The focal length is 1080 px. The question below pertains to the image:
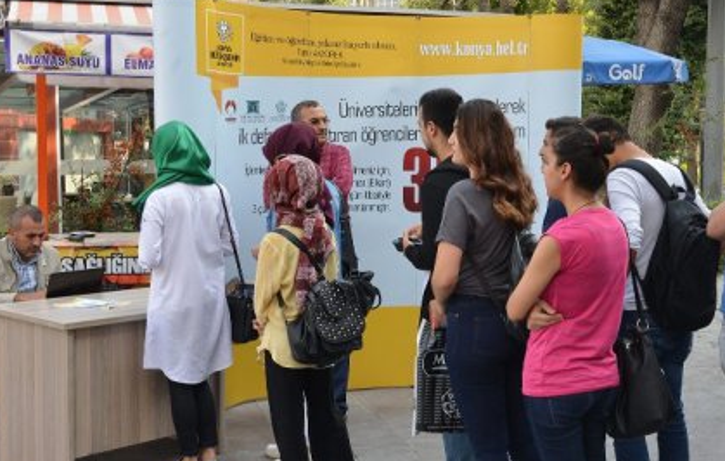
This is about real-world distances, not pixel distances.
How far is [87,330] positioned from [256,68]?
1.90 meters

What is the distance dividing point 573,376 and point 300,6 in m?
3.90

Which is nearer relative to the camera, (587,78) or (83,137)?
(587,78)

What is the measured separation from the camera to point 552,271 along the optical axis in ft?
10.7

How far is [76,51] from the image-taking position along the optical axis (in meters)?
9.16

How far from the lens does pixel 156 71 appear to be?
19.4 feet

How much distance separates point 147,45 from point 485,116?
20.7 feet

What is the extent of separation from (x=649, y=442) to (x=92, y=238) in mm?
4245

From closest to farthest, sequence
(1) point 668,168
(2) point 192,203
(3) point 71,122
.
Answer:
(1) point 668,168
(2) point 192,203
(3) point 71,122

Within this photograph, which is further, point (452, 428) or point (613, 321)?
point (452, 428)

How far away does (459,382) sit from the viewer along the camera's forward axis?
3.79 metres

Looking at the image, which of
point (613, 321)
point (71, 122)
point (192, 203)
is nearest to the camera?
point (613, 321)

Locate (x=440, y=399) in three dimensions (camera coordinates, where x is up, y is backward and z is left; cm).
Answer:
(-66, -423, -31)

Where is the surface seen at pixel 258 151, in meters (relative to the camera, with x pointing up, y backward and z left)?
(0.45, -6.28, 0.59)

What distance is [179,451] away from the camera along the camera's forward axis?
5.77 meters

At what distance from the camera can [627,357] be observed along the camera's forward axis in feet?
11.4

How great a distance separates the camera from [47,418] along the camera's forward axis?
17.1 ft

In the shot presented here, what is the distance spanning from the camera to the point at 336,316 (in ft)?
15.0

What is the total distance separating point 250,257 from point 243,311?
36.6 inches

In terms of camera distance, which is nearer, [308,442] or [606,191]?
[606,191]

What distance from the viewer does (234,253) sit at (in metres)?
5.48

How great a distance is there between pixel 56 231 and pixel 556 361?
752 cm

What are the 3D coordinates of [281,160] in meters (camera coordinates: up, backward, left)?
(0.30, -4.72, 0.35)
